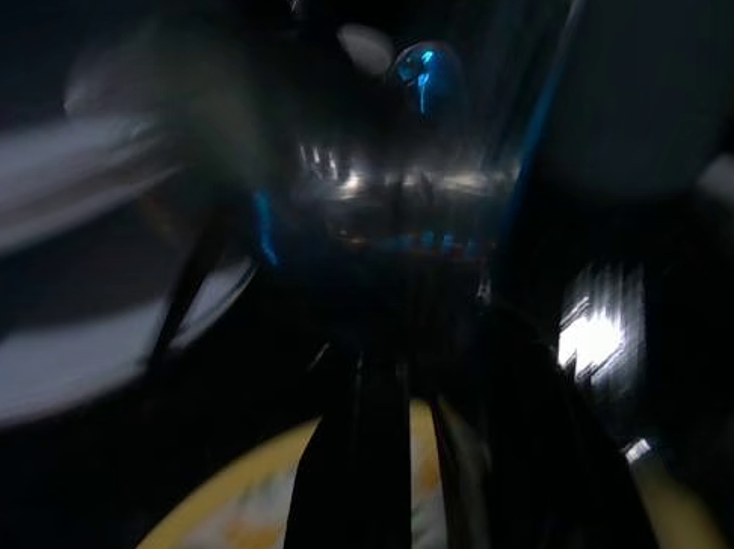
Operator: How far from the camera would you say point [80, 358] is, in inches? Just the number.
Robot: 11.1
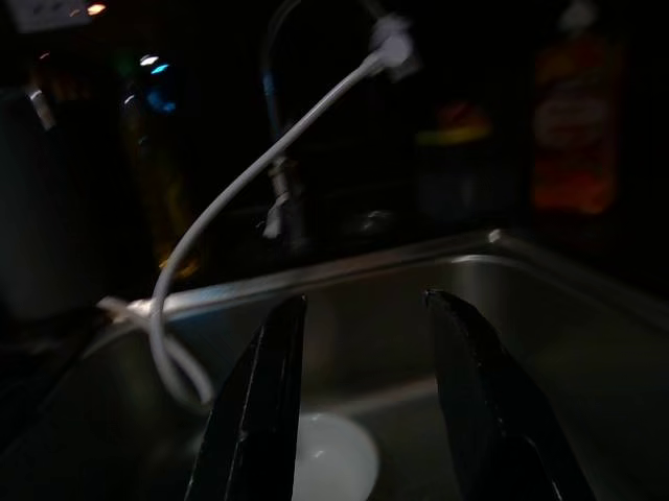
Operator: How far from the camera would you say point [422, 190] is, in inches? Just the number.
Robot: 22.6
